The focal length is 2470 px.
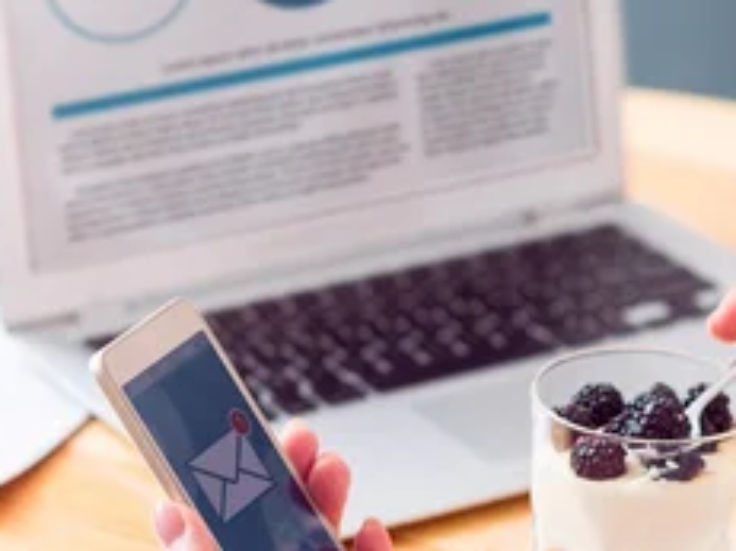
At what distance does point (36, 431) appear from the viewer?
128 centimetres

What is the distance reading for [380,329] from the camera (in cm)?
137

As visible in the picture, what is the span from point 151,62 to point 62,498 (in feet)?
0.95

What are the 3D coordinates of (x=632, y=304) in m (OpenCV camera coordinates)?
(0.15, 0.02, 1.41)

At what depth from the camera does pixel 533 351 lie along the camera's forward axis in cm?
135

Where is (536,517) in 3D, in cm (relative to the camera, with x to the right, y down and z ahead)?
(8, 11, 111)

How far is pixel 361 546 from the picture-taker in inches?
42.6

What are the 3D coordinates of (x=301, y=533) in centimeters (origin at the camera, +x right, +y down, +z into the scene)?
(-3, 11, 107)

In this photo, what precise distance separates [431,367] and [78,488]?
21cm

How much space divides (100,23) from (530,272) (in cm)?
29

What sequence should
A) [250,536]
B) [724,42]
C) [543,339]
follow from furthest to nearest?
[724,42] → [543,339] → [250,536]

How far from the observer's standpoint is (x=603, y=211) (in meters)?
1.54

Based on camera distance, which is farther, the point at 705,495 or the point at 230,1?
the point at 230,1

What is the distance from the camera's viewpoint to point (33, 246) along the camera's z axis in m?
1.38

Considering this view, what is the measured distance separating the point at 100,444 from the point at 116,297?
0.15 metres

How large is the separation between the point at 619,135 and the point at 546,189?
0.21 feet

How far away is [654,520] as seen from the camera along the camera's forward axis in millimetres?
1062

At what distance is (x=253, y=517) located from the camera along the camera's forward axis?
1.06 metres

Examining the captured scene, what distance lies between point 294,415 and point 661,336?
22 centimetres

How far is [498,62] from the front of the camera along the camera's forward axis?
1.51 m

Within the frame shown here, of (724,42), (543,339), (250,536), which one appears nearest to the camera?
(250,536)

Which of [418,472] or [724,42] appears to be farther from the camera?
[724,42]
